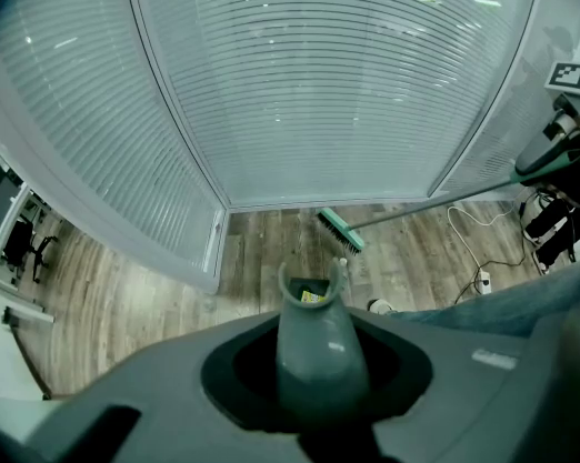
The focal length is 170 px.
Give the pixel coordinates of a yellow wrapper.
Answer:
(310,295)

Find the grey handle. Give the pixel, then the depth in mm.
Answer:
(436,203), 248 mm

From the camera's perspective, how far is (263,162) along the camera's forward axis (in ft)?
2.311

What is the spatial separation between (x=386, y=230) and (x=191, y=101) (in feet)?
3.370

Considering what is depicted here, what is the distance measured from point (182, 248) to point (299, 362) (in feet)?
2.134

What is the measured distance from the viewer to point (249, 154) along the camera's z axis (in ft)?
2.172

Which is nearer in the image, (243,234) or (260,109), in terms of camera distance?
(260,109)

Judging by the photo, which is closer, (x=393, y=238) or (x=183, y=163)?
(x=183, y=163)

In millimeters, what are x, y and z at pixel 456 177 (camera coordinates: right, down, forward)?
(1030, -343, 730)

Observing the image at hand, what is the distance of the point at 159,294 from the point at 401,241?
131.0cm

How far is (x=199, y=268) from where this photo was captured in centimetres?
62.8

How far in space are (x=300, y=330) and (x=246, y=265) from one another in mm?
751

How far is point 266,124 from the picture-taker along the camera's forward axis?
548 millimetres

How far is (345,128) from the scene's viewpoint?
55.3 centimetres

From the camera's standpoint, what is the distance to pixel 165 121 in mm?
442

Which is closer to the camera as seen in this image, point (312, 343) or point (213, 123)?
point (312, 343)

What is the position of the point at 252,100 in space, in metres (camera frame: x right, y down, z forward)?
(-0.131, -0.431, 0.467)

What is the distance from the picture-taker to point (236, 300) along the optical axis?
71.5 centimetres

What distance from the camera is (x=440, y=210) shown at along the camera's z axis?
0.839m
